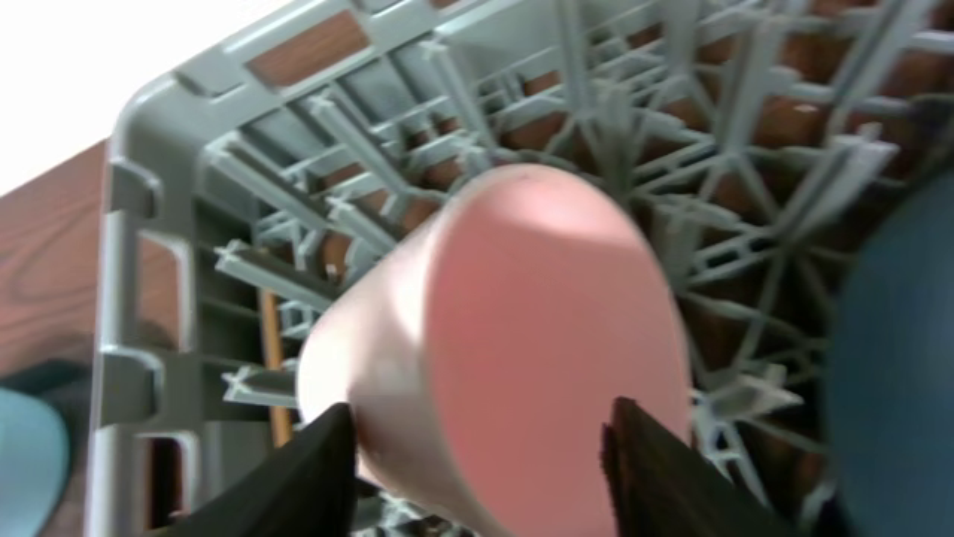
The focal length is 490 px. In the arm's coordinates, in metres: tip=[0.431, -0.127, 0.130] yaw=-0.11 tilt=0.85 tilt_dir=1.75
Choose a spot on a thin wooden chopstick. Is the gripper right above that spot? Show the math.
Thin wooden chopstick: at (275, 351)
Spot straight below the gripper: (471, 444)
Offset right in the image ≈ -0.149 m
Offset up in the image ≈ 0.049 m
Image right, in the arm's axes = (cos(yaw), sin(yaw)) = (cos(-0.11), sin(-0.11)) = (0.994, -0.110)
Image up, in the arm's axes = (-sin(yaw), cos(yaw)) = (0.110, 0.994)
Move = offset right * image right + offset up * image up = -0.149 * (0.994, -0.110) + 0.049 * (0.110, 0.994) = (-0.143, 0.065) m
Goal = tip + move = (0.431, -0.127) + (-0.143, 0.065) = (0.288, -0.062) m
Length of the move = sqrt((-0.143)^2 + 0.065^2) = 0.157 m
Lined up (within 0.02 m)? 0.157 >= 0.02, so no
